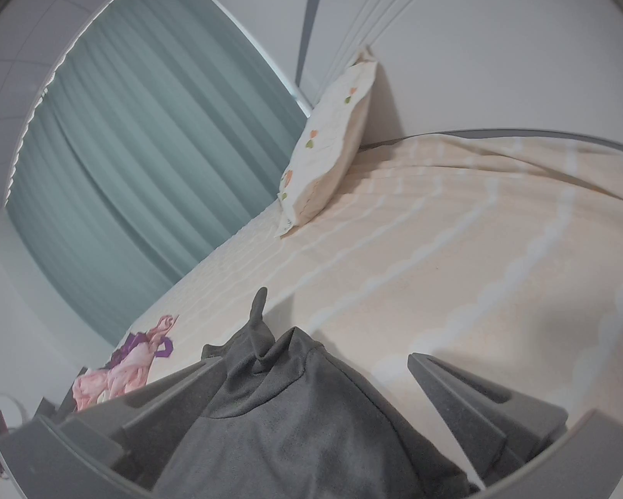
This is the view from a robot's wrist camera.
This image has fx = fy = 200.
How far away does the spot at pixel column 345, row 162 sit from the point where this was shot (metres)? Approximately 0.41 m.
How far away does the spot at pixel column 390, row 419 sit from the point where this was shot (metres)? Approximately 0.08 m.
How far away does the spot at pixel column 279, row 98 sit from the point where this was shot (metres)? Approximately 1.15 m.
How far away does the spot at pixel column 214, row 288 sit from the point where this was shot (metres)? Approximately 0.47 m.
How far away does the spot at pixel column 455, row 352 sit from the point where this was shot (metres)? Approximately 0.09 m.
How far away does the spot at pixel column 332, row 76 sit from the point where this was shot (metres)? Approximately 0.50 m.
